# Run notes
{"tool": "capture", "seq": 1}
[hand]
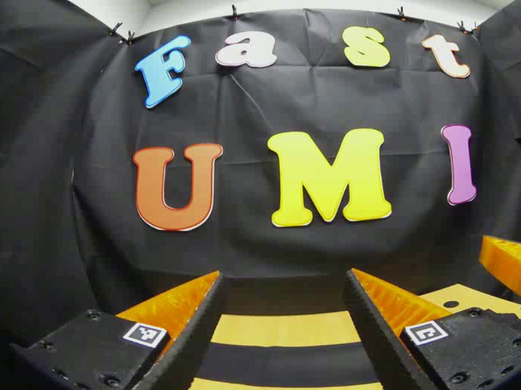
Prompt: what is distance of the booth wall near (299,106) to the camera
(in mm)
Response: around 678 mm

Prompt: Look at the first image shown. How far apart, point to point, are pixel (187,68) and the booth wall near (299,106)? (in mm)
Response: around 477 mm

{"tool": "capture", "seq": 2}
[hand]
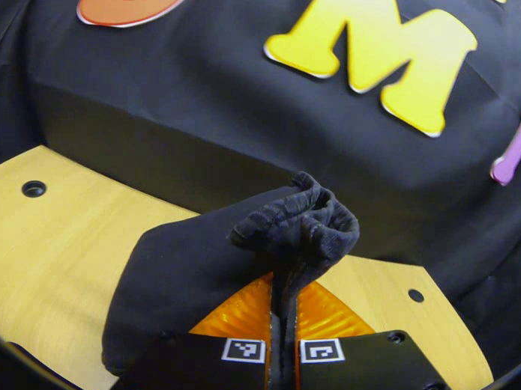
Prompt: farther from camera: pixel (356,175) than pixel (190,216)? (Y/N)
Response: N

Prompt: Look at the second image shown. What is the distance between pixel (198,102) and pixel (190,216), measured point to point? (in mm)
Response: around 251 mm

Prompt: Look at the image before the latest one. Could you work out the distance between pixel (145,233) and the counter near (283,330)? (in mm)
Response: around 527 mm

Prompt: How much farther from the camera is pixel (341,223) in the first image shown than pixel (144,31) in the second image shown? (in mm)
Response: 336 mm

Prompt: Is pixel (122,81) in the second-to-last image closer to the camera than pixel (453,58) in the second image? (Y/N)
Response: N

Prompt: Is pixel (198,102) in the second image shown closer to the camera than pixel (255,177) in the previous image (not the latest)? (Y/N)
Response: Y

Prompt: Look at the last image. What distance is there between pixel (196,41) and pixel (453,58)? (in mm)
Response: around 465 mm

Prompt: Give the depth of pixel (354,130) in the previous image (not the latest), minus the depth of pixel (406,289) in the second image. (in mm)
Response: 182 mm

